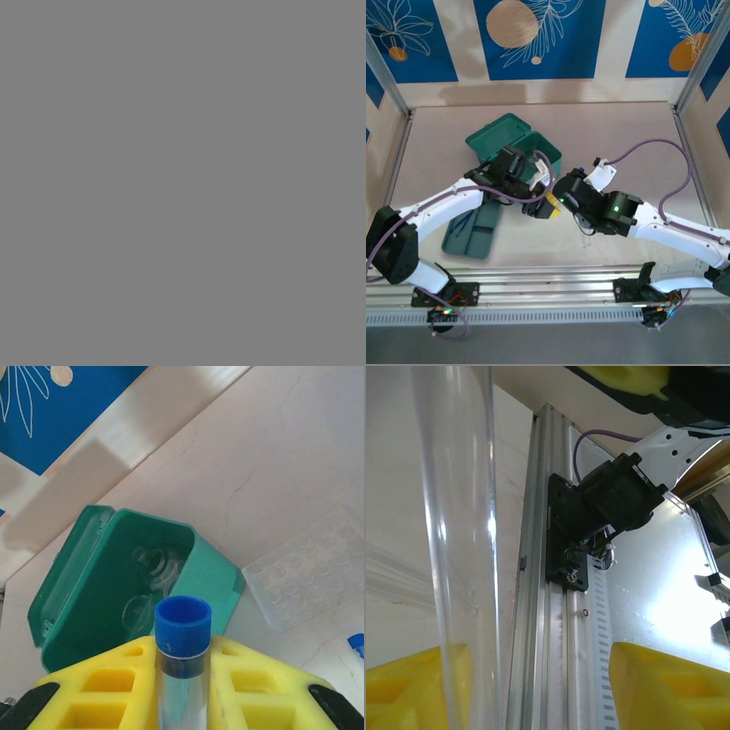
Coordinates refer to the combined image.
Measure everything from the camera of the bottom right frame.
- The gripper must shift which way to line up with the aluminium rail located at column 550, row 616, left or right? Tell me briefly.
- Should be right.
- Measured only along the gripper's pointing direction, how far away from the fingertips is the aluminium rail located at column 550, row 616 (centimetres)? Tell me briefly.
- About 22 centimeters, forward only.
